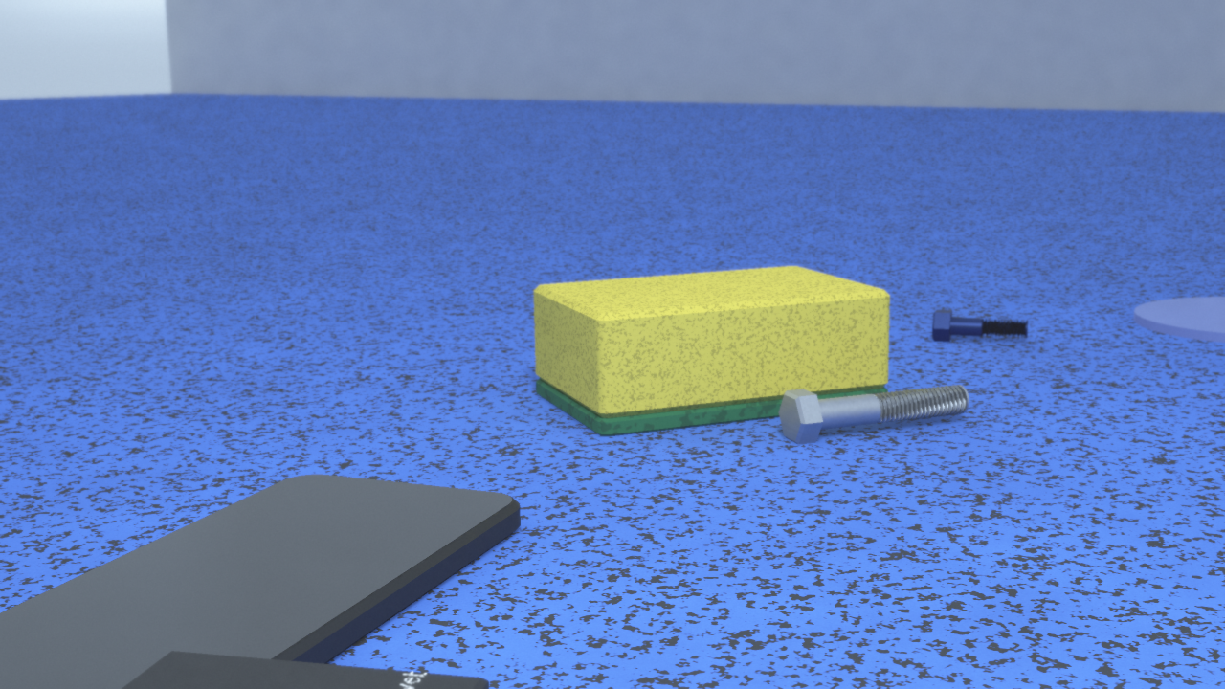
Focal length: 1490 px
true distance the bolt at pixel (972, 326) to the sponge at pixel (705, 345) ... 18.0 cm
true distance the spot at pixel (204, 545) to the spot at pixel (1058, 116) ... 236.1 cm
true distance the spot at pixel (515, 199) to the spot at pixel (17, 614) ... 96.8 cm
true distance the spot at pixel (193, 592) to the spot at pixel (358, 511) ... 6.3 cm
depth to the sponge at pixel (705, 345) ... 49.0 cm
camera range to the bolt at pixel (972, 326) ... 62.4 cm
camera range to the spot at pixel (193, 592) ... 32.7 cm
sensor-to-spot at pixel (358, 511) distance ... 38.3 cm
